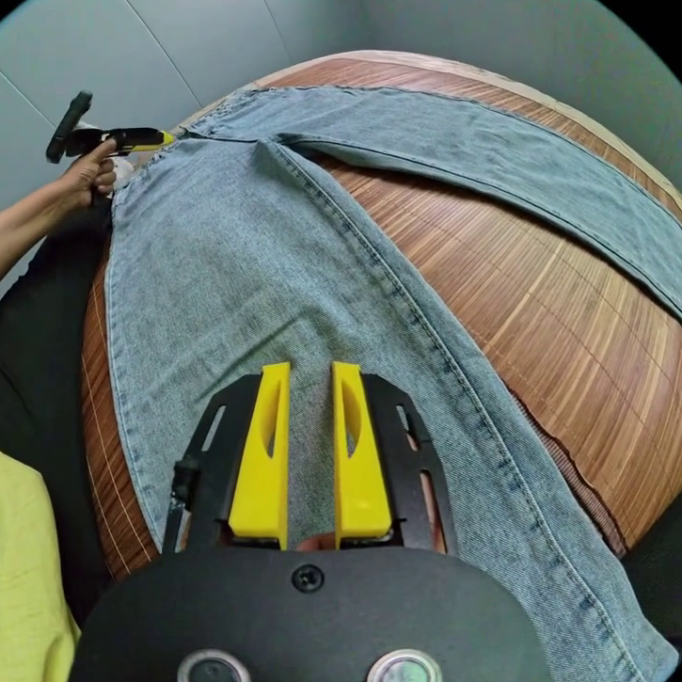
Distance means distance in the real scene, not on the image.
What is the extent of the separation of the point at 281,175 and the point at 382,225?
120 millimetres

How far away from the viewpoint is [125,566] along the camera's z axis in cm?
12.6

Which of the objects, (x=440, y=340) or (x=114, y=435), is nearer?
(x=440, y=340)

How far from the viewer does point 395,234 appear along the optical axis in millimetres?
194

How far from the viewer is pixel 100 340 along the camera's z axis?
234 millimetres

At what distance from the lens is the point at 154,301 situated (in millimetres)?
211

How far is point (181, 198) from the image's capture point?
0.279 m

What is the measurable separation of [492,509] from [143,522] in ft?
0.832

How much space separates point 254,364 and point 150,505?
13.9 cm

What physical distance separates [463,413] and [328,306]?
0.101 m

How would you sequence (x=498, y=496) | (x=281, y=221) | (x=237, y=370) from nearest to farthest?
(x=498, y=496), (x=237, y=370), (x=281, y=221)

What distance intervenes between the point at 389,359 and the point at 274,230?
0.145 metres

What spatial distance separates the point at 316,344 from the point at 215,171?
29.7cm

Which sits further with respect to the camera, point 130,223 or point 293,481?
point 130,223

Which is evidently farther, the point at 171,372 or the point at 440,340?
the point at 171,372

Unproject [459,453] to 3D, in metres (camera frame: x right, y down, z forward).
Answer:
(0.063, 0.057, 0.121)

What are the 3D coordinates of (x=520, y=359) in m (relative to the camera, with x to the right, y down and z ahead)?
(0.113, 0.008, 0.144)

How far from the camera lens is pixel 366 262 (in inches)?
6.93

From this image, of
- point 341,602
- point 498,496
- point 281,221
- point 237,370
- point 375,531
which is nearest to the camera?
point 341,602

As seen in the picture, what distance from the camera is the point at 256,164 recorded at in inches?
10.16

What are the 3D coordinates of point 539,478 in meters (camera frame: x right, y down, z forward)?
(0.110, 0.069, 0.106)

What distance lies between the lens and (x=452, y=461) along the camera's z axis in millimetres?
120

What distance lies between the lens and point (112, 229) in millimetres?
326
